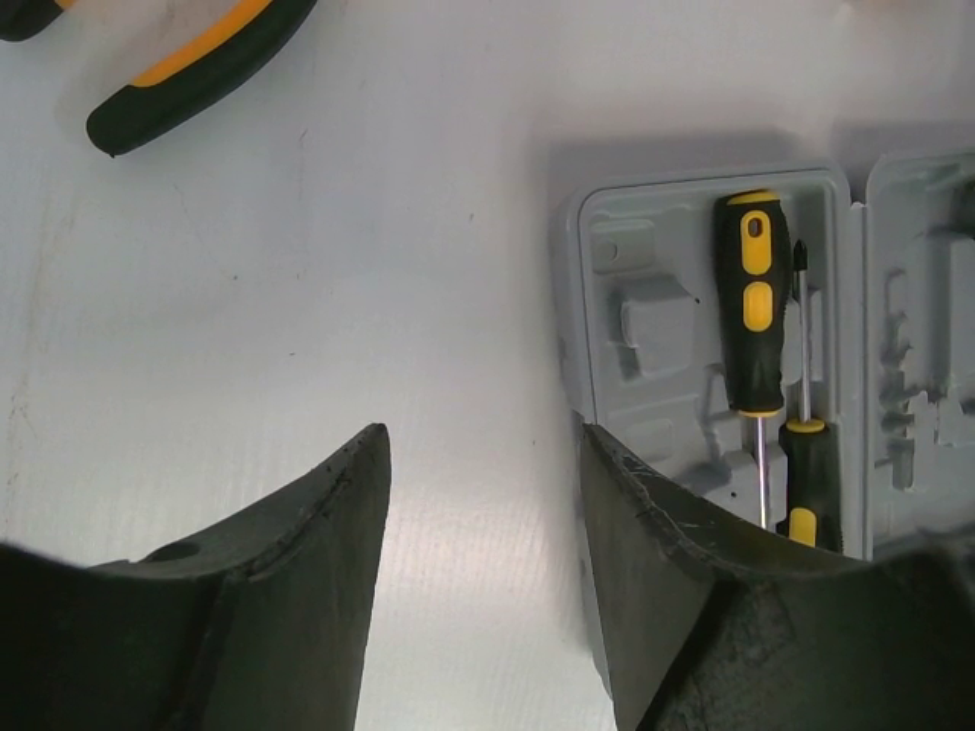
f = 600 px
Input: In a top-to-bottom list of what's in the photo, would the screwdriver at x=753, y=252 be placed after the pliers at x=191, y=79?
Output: yes
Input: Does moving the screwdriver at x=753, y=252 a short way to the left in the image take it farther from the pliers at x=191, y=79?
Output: no
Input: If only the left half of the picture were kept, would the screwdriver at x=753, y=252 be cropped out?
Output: yes
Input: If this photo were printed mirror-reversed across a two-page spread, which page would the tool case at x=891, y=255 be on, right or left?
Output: left
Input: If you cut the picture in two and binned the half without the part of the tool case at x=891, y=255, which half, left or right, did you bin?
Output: left
